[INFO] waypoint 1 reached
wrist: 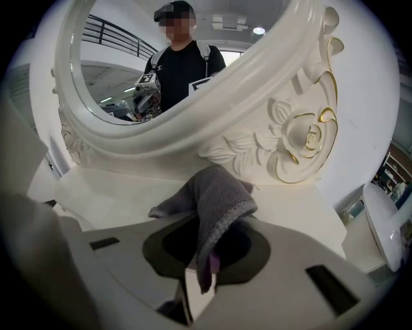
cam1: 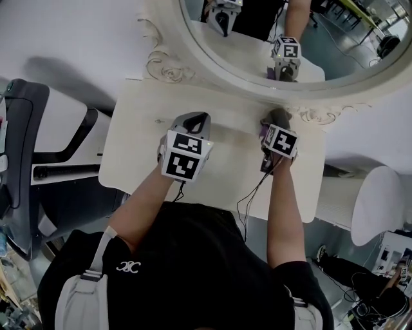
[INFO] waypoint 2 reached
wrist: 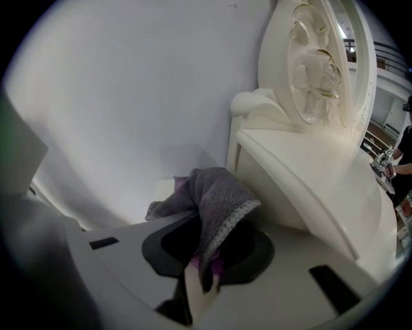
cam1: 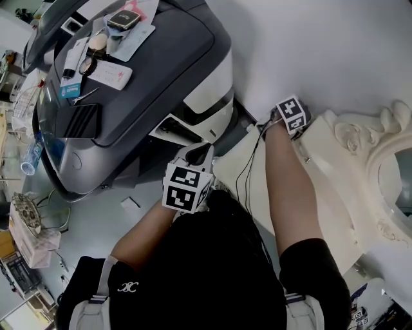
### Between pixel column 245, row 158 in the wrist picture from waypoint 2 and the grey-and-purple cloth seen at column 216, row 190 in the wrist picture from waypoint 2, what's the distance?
approx 4.7 cm

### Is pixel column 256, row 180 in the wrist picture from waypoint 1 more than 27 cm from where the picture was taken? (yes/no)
no

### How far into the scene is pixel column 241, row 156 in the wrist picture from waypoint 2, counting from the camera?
11.1 cm.

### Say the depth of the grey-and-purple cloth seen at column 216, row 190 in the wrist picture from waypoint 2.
Its depth is about 9.0 cm.

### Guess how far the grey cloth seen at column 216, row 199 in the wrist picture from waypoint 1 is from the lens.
Roughly 8.2 cm.

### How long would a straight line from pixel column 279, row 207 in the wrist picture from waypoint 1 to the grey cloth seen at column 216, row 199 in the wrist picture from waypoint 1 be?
Best guess: 11.5 cm.

